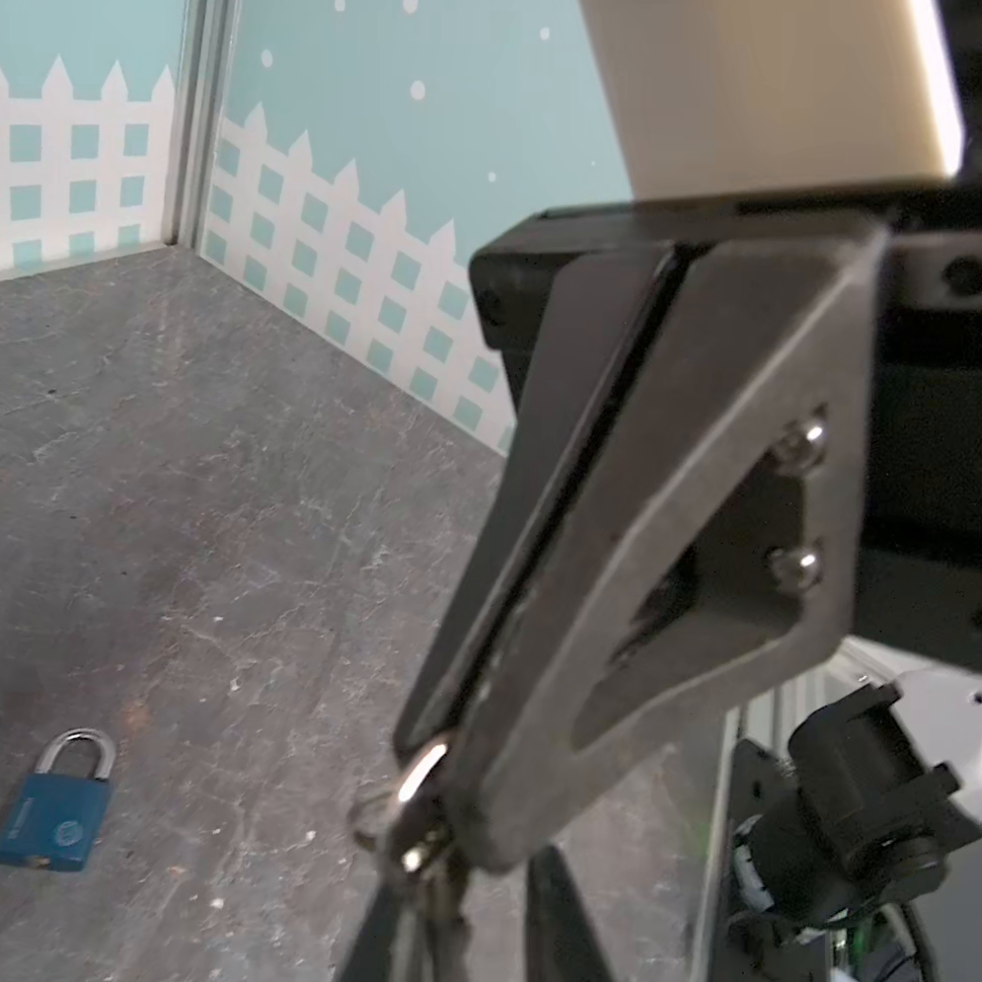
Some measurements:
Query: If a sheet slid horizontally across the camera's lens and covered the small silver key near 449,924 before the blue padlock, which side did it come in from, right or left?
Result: right
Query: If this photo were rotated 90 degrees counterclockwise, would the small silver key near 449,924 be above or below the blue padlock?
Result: above
